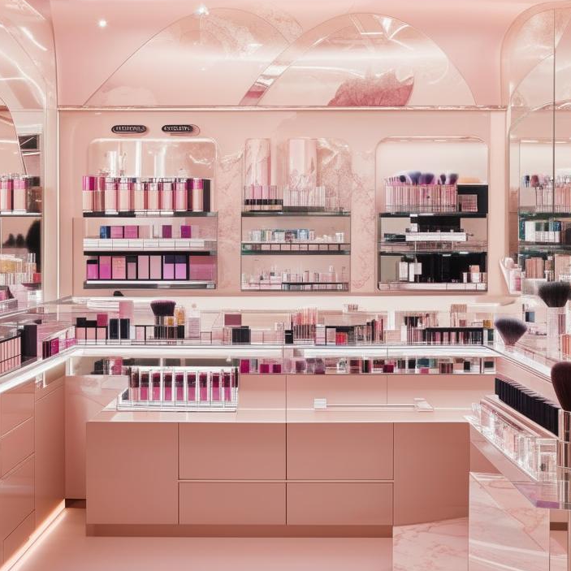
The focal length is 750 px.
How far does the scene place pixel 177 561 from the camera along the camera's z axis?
3.98m

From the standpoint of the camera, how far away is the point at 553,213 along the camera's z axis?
507 cm

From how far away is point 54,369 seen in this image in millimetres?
4442

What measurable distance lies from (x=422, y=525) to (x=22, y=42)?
376 centimetres

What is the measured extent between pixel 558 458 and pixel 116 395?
3.18 m

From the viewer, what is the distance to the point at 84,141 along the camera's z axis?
17.5 feet

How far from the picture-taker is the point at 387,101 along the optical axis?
5227mm

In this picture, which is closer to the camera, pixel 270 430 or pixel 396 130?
pixel 270 430

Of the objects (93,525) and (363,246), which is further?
(363,246)

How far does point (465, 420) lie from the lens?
4.28 metres

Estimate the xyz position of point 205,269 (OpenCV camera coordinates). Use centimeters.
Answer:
(-56, -12, 537)

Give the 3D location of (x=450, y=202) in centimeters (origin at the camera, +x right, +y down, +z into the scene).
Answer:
(117, -59, 529)

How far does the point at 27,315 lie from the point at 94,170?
1215 mm

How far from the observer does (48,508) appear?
4.39 metres

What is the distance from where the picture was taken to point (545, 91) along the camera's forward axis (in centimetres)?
501

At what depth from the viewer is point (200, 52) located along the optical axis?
17.0 feet

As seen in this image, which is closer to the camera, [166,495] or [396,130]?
[166,495]

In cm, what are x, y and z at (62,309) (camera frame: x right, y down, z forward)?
(-150, 16, 514)

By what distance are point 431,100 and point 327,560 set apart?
3.08 metres

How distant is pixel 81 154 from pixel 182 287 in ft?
3.90

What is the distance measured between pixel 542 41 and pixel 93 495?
3.97 metres
